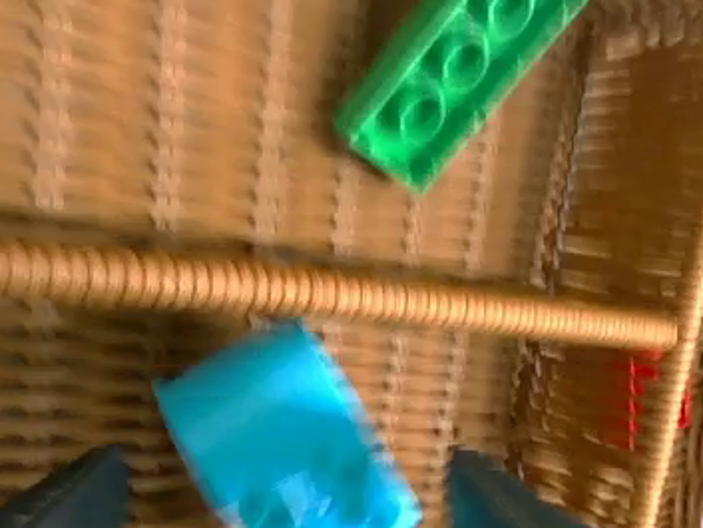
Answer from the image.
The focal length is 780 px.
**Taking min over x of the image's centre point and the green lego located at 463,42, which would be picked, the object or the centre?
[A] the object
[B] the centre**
B

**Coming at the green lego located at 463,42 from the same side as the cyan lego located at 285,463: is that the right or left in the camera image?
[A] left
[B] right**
A

